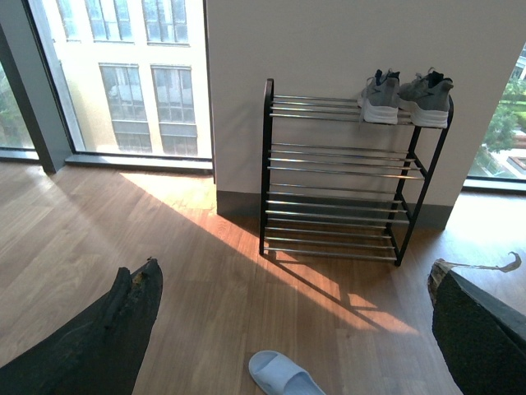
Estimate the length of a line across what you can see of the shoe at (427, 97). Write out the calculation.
Real size ≈ 11.5 cm
Edge pixels: (399, 93), (449, 100)
Size in pixels = √((449 − 399)² + (100 − 93)²) = 50 px
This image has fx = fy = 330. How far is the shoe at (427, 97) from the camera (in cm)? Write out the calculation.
Depth = focal length × real size / size in pixels = 330 × 11.5 / 50 = 75.9 cm
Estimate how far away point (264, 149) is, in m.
0.971
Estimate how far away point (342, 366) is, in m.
0.801
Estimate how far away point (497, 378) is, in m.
0.073
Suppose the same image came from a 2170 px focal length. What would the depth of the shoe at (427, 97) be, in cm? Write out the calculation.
Depth = focal length × real size / size in pixels = 2170 × 11.5 / 50 = 499.1 cm
